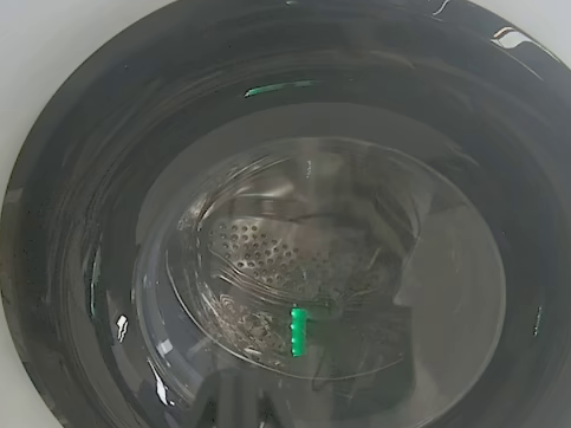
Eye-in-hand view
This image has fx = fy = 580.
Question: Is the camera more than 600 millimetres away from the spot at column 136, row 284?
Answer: No

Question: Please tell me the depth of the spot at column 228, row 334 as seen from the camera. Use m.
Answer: 0.522 metres or so.

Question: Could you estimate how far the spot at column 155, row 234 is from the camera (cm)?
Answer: It's about 45.7 centimetres away.

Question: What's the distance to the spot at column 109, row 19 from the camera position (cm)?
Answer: It's about 37.2 centimetres away.

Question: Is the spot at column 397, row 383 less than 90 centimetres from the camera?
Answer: Yes

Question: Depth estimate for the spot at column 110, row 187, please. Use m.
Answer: Its depth is about 0.406 metres.

